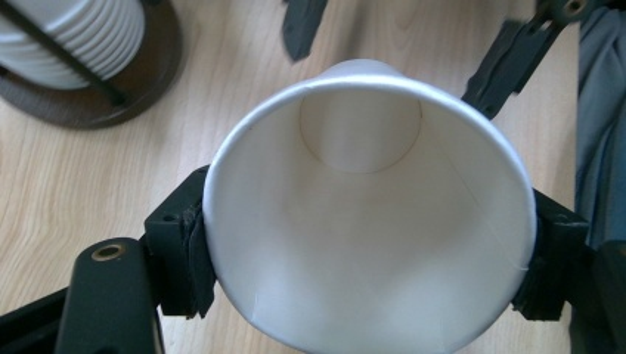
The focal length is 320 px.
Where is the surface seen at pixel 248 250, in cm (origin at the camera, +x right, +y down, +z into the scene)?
(-1.6, 1.8, 7.9)

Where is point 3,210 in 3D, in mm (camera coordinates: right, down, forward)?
(-168, 18, 173)

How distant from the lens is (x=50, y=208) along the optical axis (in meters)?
0.175

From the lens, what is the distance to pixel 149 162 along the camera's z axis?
0.184m

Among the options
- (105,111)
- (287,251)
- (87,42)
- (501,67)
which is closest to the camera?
(287,251)

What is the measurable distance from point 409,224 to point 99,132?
0.595 ft

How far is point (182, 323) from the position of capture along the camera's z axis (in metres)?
0.171

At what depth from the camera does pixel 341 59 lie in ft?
0.672

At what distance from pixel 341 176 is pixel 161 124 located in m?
0.125

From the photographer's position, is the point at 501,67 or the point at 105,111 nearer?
the point at 501,67

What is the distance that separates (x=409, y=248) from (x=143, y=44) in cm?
18.2

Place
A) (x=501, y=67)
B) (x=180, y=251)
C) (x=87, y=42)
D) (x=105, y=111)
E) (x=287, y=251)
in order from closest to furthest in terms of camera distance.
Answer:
(x=180, y=251) < (x=287, y=251) < (x=501, y=67) < (x=87, y=42) < (x=105, y=111)

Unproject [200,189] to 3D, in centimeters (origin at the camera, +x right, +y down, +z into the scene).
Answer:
(-2.5, 0.3, 7.2)

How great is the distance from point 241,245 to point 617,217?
8.66 inches

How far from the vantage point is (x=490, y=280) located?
6.8 centimetres

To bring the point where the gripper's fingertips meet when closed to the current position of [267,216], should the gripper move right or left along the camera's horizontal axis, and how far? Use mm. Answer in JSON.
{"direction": "left", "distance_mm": 22}

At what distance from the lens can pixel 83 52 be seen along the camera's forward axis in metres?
0.151

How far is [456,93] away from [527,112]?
5.0cm

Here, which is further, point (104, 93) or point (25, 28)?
point (104, 93)

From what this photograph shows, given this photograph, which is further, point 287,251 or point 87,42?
point 87,42

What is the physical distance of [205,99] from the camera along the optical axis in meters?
0.193

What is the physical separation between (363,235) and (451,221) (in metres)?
0.026

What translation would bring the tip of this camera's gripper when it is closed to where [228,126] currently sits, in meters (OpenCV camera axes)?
(-0.060, -0.038, 0.078)

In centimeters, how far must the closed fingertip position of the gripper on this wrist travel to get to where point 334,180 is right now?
0.7

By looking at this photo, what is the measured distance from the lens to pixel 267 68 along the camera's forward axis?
7.85 inches

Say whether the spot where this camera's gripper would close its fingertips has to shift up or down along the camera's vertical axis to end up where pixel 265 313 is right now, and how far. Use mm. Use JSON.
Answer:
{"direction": "down", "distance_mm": 24}

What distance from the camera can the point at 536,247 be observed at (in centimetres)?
6.3
